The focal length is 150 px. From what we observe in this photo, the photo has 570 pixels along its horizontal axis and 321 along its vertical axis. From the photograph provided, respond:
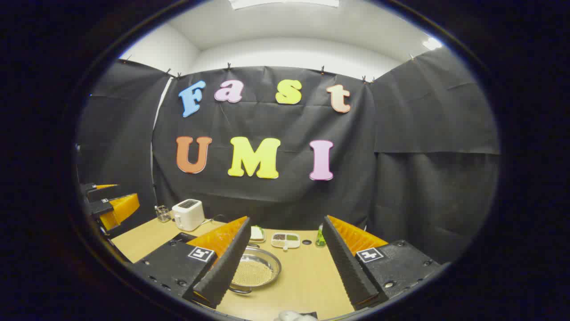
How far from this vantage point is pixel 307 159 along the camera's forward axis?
3.214 ft

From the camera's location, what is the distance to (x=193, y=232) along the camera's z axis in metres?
0.626

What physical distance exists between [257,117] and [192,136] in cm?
52.7

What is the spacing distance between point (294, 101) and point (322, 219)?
1.025m

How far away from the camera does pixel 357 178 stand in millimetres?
964

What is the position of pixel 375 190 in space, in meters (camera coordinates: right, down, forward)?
(0.677, 0.226, 0.921)

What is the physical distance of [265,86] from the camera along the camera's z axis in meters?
0.965

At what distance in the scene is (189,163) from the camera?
89.0 centimetres

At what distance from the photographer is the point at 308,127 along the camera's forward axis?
3.215 feet

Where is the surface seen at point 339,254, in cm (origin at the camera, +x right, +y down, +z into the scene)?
(4.2, 8.1, 8.7)

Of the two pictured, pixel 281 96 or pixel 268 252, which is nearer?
pixel 268 252

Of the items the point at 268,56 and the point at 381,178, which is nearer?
the point at 381,178

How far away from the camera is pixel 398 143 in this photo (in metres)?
0.723

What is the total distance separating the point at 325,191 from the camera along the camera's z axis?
97.9cm

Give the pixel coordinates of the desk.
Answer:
(307, 276)

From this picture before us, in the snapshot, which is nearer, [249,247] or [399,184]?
[249,247]

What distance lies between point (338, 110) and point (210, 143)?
38.91 inches

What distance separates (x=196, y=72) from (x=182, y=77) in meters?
0.151
